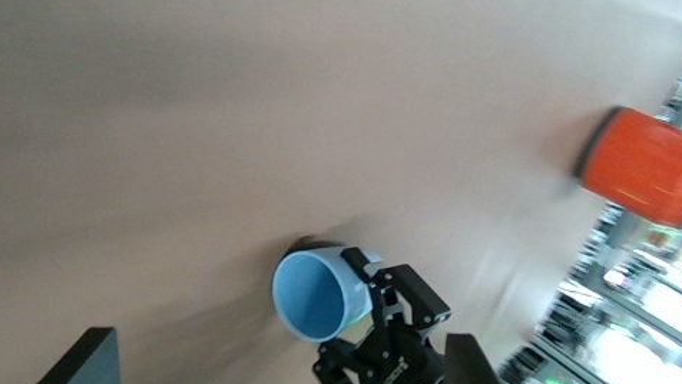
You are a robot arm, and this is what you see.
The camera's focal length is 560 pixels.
Forward distance along the approach axis, fingertips to the cup seen at 320,294? 34.6 centimeters
My fingers vs the cup seen at 320,294: how far apart, left to right? 1.3 centimeters right
